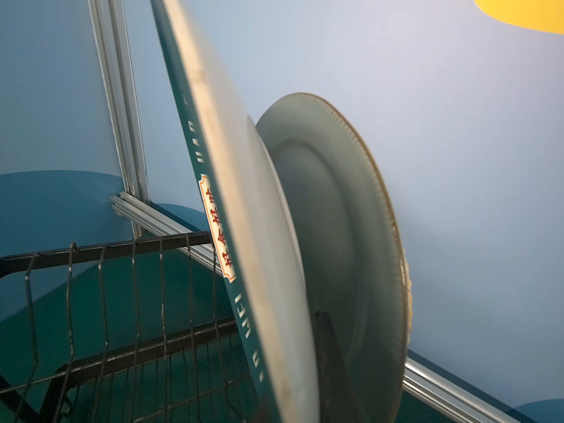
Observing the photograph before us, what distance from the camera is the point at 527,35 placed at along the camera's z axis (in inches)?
7.26

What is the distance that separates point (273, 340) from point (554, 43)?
31.4 cm

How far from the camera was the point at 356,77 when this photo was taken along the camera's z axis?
26.1cm

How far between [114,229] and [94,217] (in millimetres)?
53

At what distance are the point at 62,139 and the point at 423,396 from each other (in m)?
0.683

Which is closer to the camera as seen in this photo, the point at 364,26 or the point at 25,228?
the point at 364,26

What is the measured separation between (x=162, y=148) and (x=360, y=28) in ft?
1.328

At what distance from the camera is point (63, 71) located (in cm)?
37.8

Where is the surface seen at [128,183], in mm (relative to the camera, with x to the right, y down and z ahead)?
(-328, -60, 533)

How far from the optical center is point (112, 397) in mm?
354

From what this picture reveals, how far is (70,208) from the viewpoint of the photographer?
47.2 cm

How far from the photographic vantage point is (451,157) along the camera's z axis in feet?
0.833

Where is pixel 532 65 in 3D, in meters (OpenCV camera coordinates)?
(0.229, -0.125, 0.192)

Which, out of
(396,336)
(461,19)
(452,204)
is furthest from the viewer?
(452,204)

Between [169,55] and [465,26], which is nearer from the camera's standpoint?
[169,55]

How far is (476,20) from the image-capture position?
195mm

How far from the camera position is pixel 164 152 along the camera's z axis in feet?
1.579

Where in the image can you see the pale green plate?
(342, 238)
